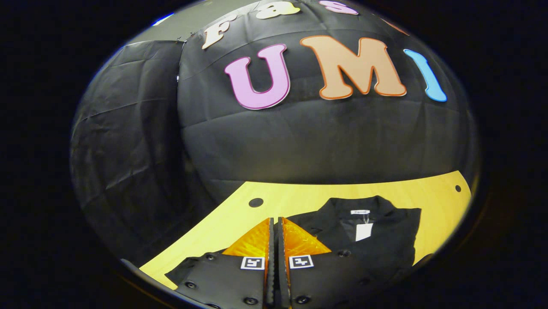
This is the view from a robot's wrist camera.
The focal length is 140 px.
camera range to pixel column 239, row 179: 70.4 centimeters.
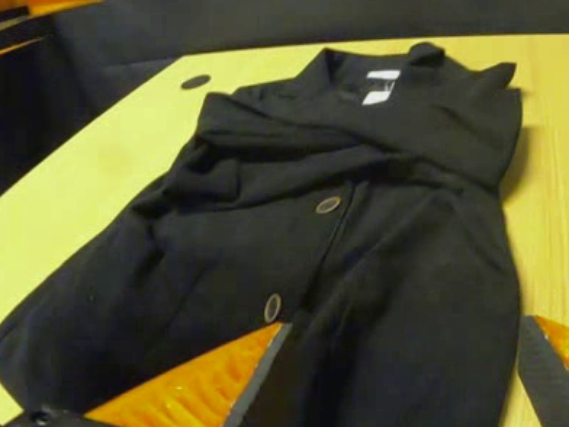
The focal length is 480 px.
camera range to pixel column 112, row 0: 91.0 centimeters.
